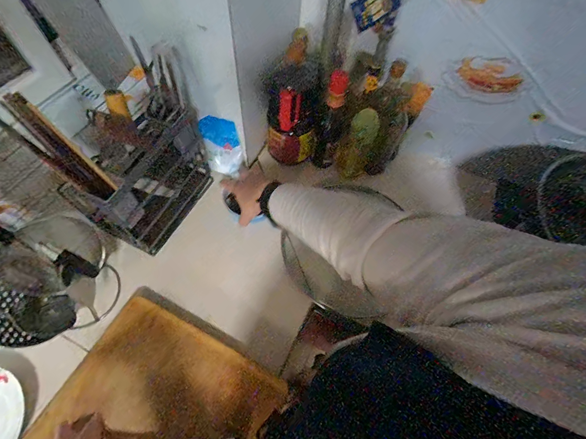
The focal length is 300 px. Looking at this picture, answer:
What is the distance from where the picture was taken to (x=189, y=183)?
0.66m

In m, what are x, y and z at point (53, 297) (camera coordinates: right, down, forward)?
(-0.436, 0.141, 0.539)

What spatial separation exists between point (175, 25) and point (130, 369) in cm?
60.2

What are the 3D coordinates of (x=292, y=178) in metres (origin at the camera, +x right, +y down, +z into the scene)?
(-0.002, -0.110, 0.800)

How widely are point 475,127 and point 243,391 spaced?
811 mm

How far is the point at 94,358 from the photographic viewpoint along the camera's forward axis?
52.6 cm

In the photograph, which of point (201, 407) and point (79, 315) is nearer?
point (201, 407)

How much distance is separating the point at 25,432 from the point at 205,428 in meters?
0.29

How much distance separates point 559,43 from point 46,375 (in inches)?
40.00

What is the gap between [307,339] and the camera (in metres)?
0.56

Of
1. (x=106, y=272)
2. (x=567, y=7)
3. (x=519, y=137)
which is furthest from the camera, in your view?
(x=519, y=137)

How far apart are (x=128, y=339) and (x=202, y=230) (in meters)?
0.33

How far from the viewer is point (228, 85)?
0.57 metres

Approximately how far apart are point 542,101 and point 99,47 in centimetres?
86.1

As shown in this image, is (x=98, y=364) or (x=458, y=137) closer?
(x=98, y=364)

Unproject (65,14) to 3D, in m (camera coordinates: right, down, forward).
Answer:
(-0.375, -0.338, 0.487)

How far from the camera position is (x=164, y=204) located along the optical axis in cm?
62.5

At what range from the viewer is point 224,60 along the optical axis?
51.9 cm

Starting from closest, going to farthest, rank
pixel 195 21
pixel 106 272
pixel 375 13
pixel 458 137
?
1. pixel 195 21
2. pixel 375 13
3. pixel 106 272
4. pixel 458 137

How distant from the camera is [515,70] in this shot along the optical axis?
0.58 meters

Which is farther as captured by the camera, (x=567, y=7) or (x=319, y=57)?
(x=319, y=57)

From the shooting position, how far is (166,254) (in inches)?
30.23

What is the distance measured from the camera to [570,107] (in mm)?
571
